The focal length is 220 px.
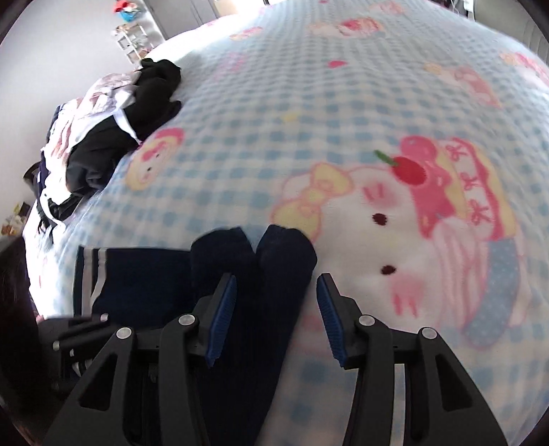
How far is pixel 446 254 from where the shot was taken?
118 mm

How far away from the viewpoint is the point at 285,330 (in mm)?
120

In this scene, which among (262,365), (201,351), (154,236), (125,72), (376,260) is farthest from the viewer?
(125,72)

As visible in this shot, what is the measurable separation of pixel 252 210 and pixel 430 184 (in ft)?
0.493

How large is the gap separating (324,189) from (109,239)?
0.249m

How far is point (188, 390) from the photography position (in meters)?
0.044

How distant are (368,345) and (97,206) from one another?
37.0 cm

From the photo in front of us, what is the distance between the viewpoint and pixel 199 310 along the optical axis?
86 mm

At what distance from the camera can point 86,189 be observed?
0.960 feet

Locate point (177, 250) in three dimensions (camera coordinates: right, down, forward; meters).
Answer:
(-0.078, 0.022, 0.165)

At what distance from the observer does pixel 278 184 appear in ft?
0.603

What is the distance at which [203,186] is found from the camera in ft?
0.681

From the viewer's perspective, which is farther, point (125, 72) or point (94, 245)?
point (125, 72)

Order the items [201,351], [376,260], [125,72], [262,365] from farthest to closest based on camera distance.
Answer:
1. [125,72]
2. [376,260]
3. [262,365]
4. [201,351]

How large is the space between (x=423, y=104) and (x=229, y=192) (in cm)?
25.0

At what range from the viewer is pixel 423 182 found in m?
0.150

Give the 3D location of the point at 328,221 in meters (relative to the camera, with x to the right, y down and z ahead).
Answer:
(0.038, -0.001, 0.156)

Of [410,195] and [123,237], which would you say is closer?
[410,195]

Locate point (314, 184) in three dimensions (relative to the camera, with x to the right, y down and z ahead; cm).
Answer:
(3.2, -3.1, 17.5)

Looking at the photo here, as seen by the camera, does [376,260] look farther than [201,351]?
Yes

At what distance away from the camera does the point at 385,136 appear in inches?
7.20

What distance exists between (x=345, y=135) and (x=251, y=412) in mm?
236

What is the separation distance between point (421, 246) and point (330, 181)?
0.087m
